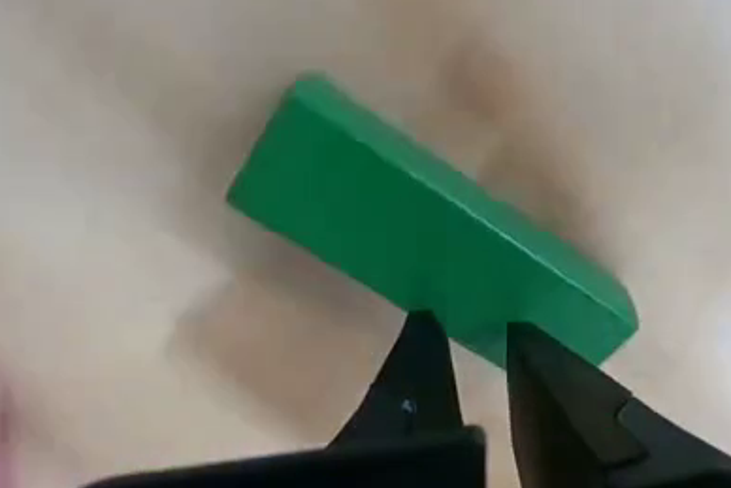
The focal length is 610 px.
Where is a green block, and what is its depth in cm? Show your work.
Pixel: (340, 183)
Endpoints: (263, 132), (613, 351)
Apparent span = sqrt((613 - 263)**2 + (351 - 132)**2) = 413 px
Physical span ~ 7.2 cm
Depth = focal length * physical span / apparent span = 610 * 7.2 / 413 = 10.6 cm
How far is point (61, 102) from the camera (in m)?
0.11
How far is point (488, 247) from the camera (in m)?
0.10
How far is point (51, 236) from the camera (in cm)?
11.8
